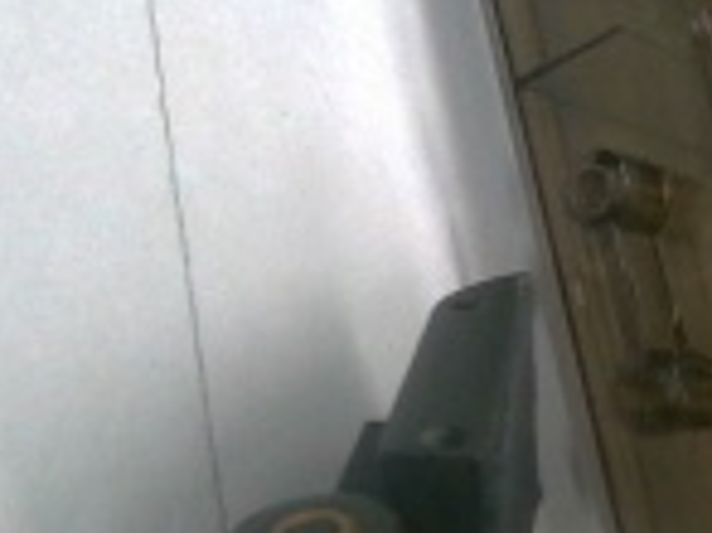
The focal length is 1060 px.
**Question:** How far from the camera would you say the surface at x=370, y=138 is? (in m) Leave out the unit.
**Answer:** 0.13

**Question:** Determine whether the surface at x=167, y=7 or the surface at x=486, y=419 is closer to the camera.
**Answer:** surface at x=486, y=419

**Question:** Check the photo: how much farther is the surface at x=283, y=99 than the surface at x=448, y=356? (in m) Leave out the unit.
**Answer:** 0.04

